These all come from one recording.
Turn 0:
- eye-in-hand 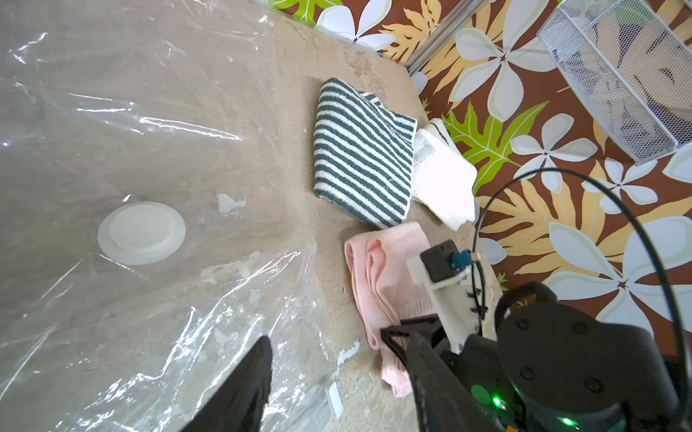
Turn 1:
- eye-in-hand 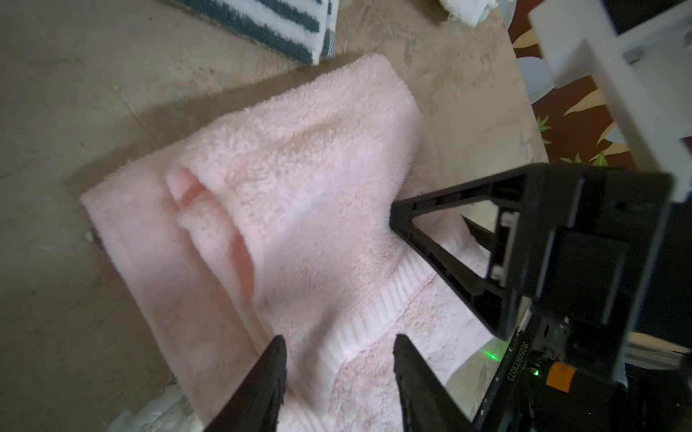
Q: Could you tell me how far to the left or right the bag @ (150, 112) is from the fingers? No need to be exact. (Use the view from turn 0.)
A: 200 millimetres to the left
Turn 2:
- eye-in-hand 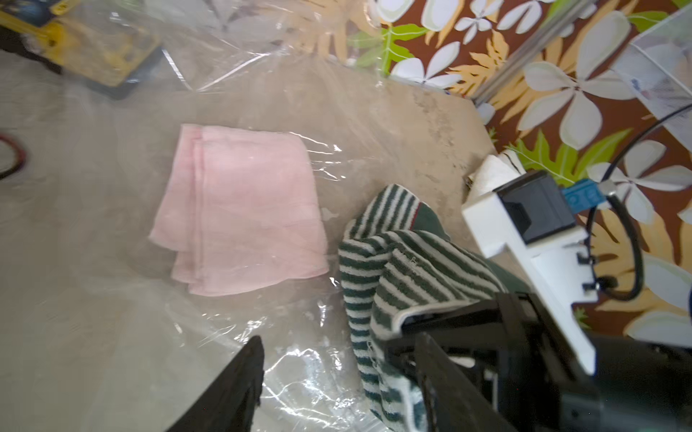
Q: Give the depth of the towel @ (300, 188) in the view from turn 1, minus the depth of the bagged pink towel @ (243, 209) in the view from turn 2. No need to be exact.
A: -197 millimetres
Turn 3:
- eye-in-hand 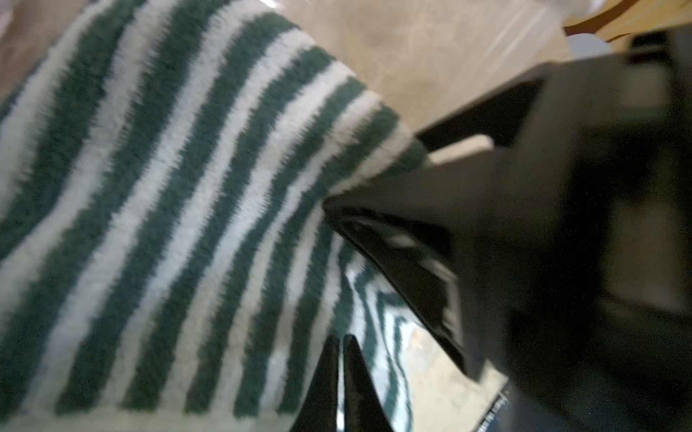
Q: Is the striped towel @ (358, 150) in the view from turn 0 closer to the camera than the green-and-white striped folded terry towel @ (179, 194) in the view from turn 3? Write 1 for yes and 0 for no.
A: 0
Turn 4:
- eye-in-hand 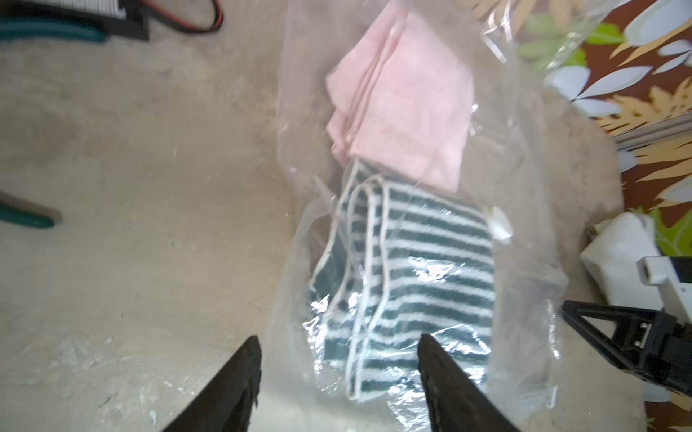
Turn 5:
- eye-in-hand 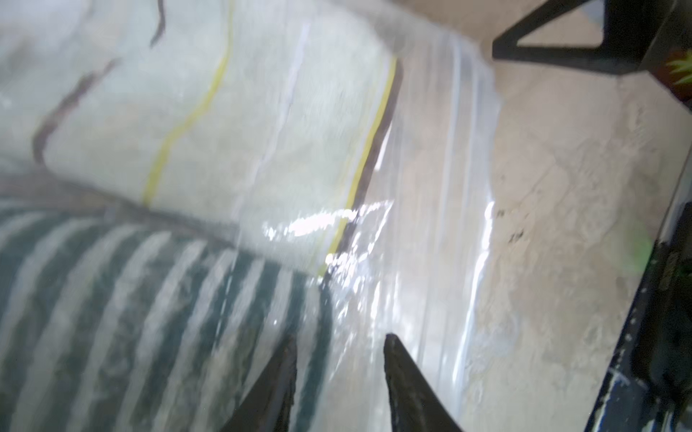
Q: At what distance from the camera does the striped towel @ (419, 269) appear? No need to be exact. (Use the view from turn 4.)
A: ~221 millimetres
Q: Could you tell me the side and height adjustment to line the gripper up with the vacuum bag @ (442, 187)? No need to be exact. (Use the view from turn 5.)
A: 82 millimetres to the right, then 15 millimetres up
